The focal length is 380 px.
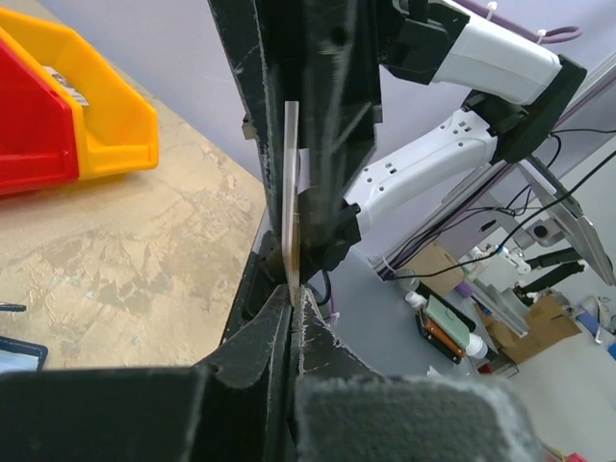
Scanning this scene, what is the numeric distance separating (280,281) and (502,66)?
34.1 cm

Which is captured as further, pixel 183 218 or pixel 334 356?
pixel 183 218

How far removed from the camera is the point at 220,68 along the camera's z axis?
0.654 meters

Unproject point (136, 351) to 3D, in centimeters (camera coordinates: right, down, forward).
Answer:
(-14.5, 9.6, 30.4)

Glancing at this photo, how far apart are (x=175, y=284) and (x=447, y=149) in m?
0.341

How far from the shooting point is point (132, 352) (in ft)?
0.989

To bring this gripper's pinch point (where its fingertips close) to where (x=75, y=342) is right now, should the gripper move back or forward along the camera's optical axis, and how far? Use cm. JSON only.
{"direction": "forward", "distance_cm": 12.7}

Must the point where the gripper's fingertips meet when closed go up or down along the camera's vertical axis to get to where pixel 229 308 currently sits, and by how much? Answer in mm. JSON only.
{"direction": "down", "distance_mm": 59}

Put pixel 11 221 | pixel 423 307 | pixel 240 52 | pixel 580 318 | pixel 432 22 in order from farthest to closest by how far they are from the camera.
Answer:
pixel 580 318
pixel 423 307
pixel 11 221
pixel 432 22
pixel 240 52

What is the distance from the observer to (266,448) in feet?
0.199

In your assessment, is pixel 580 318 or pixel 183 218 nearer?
pixel 183 218

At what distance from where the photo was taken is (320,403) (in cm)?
3.2

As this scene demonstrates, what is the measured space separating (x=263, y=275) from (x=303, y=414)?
18.22 inches

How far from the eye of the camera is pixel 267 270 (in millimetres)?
493

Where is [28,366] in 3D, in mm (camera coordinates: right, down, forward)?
(-180, 83, 233)

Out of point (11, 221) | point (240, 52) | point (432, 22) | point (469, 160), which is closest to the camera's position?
point (240, 52)

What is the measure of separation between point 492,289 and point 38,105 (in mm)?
1490

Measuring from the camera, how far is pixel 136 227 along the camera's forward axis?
15.87 inches

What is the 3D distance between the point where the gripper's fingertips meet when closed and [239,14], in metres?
0.115

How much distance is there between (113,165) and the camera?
15.43 inches

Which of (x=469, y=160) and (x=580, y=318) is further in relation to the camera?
(x=580, y=318)

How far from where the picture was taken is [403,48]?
26.0cm

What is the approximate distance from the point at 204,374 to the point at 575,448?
2847 millimetres

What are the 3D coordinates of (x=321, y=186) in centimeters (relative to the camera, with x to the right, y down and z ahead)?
(0.3, -1.9, 15.2)

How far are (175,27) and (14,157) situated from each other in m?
0.439

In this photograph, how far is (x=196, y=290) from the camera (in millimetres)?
404

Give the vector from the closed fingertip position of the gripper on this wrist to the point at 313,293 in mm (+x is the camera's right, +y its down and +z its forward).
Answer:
(7, 61, 398)
